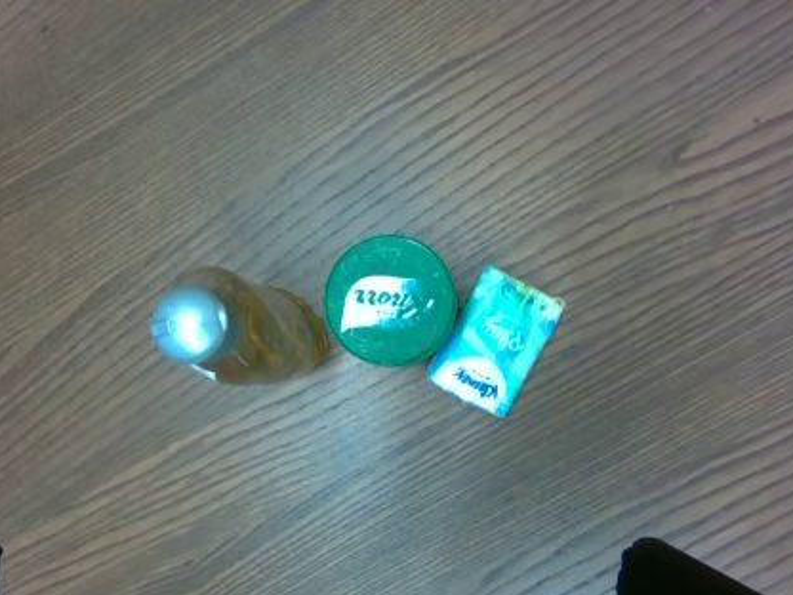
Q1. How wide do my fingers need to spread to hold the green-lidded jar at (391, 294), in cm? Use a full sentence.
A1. The real-world width of the green-lidded jar at (391, 294) is close to 6.3 centimetres.

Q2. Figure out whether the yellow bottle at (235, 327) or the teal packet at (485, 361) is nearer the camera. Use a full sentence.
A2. Of the teal packet at (485, 361) and the yellow bottle at (235, 327), nearest the camera position is the yellow bottle.

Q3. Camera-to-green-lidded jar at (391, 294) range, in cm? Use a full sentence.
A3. The distance from the camera to the green-lidded jar at (391, 294) is 29.7 centimetres.

